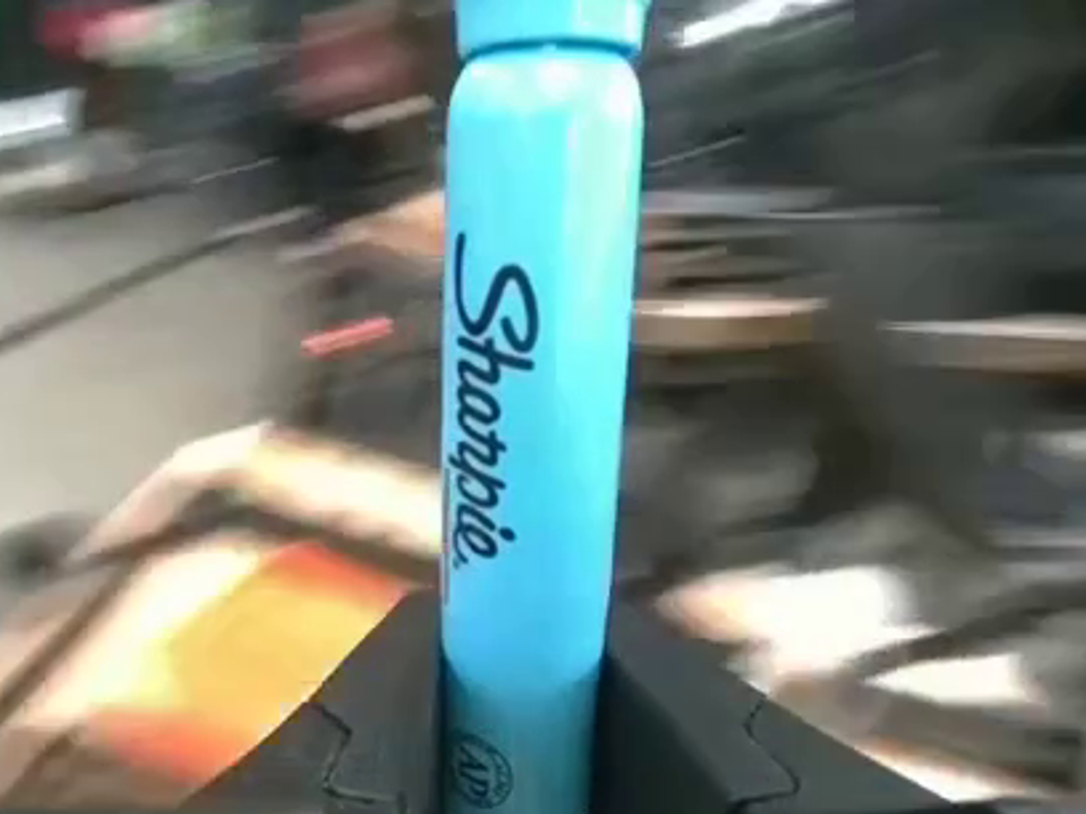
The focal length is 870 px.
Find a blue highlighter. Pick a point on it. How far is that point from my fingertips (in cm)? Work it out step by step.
Where the fingertips would meet: at (514, 638), depth ≈ 11.0 cm
Blue highlighter: at (544, 118), depth ≈ 6.9 cm
Forward = object depth − fingertip depth = 6.9 − 11.0 = -4.1 cm
Right of the fingertips ≈ -0.1 cm
Down from the fingertips ≈ -4.9 cm
Straight-line distance = √(forward² + right² + down²) = √((-4.1)² + (-0.1)² + (-4.9)²) = 6.4 cm
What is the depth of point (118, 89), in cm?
423.8
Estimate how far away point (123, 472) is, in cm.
241.8
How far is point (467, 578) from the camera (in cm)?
8.2
